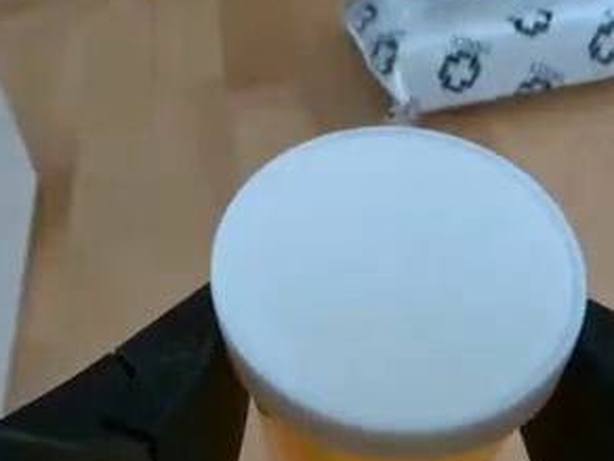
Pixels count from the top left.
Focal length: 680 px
<question>Please compute the straight-line distance between the spot at pixel (337,459) and the spot at pixel (101,346).
A. 10.2 inches
B. 5.0 inches
C. 2.5 inches
D. 1.2 inches</question>
<answer>A</answer>
<question>Depth of the spot at pixel (497,167) from the viewer?
A. 2.4 inches
B. 3.6 inches</question>
<answer>B</answer>
<question>How far away from the viewer does the spot at pixel (228,81) sit?
A. 5.4 inches
B. 9.6 inches
C. 17.1 inches
D. 3.1 inches</question>
<answer>C</answer>
<question>Which is closer: the spot at pixel (448,201), the spot at pixel (116,234)?
A. the spot at pixel (116,234)
B. the spot at pixel (448,201)</question>
<answer>B</answer>
<question>Of the two, the spot at pixel (337,459) and the spot at pixel (76,356), which is closest to the camera?
A. the spot at pixel (337,459)
B. the spot at pixel (76,356)</question>
<answer>A</answer>
<question>Guess how far the spot at pixel (101,346) is from the lens.
A. 8.3 inches
B. 12.4 inches</question>
<answer>B</answer>
